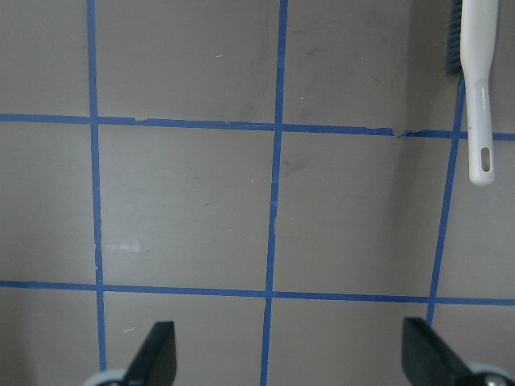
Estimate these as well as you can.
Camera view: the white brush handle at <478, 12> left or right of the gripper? right
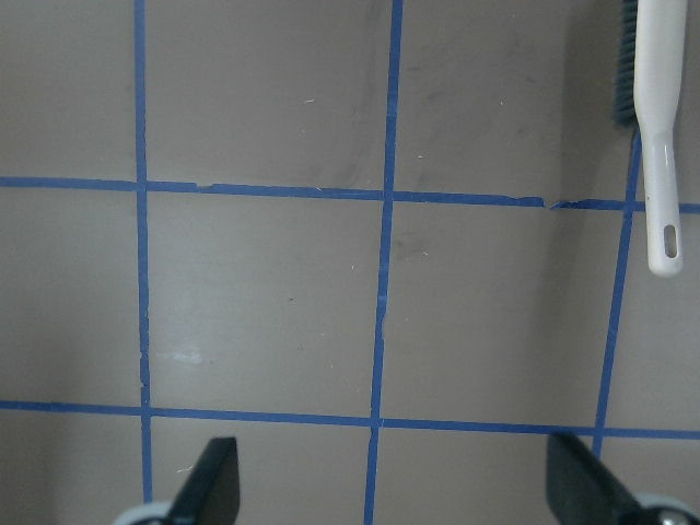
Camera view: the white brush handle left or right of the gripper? right
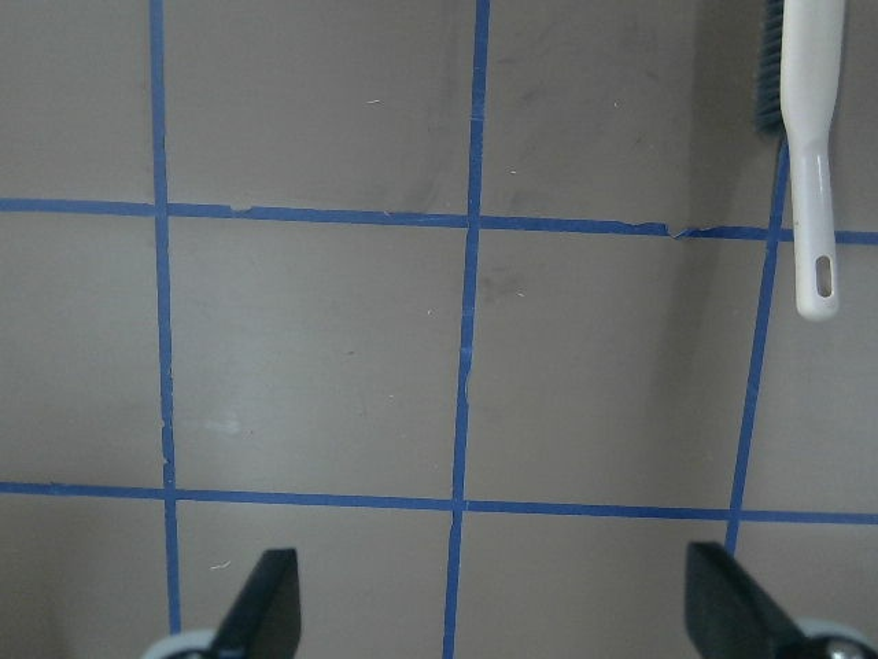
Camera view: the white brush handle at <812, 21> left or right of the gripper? right
